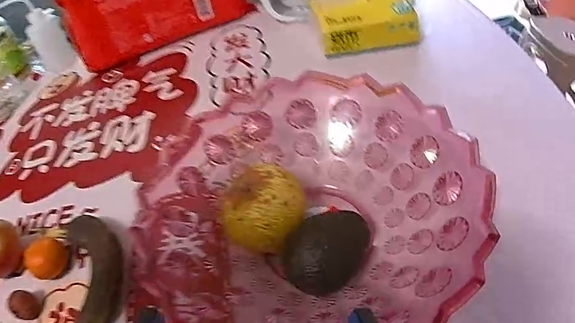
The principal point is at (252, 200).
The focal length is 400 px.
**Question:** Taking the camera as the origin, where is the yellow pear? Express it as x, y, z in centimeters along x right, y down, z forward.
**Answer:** (0.7, -0.3, 29.0)

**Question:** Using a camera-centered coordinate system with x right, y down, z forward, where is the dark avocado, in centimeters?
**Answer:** (4.9, 2.7, 26.8)

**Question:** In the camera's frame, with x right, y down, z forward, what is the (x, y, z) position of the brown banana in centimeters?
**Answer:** (-13.3, 5.2, 32.5)

